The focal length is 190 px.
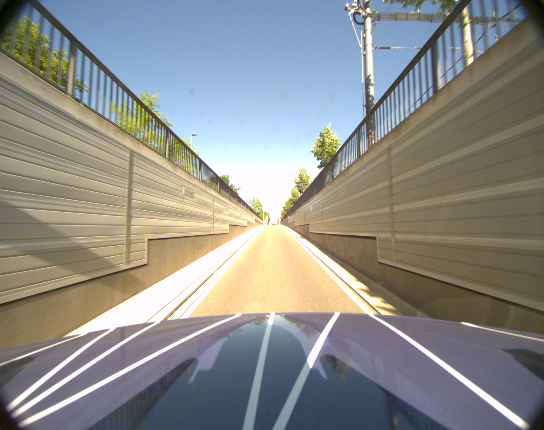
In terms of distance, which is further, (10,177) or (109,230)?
(109,230)

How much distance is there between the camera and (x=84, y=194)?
9.11 feet

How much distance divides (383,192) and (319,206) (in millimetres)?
5261

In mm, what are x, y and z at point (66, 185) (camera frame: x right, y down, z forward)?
(-2737, -421, 2534)

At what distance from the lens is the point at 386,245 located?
362 centimetres

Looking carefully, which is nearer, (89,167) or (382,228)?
(89,167)

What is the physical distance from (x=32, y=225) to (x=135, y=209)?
1.64 m

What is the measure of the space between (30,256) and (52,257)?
0.22m

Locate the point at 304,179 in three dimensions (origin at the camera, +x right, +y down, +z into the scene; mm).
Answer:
(3814, -4561, 23100)

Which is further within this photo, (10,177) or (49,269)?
(49,269)

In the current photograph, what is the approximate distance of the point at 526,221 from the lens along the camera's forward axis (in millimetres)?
1613

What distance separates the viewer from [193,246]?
641 cm

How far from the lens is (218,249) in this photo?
9.33 meters

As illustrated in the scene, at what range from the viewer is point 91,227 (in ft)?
9.43

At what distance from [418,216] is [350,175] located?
2863 mm

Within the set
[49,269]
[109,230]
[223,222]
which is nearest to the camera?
[49,269]

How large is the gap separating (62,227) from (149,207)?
1761 millimetres

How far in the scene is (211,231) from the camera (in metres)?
8.37

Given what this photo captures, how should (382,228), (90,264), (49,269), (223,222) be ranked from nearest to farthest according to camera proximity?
(49,269) < (90,264) < (382,228) < (223,222)

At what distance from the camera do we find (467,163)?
2.08m

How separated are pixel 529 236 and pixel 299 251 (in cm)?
739

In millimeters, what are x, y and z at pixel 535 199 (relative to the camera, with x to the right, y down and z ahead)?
(2132, -145, 1551)

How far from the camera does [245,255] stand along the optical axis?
825cm
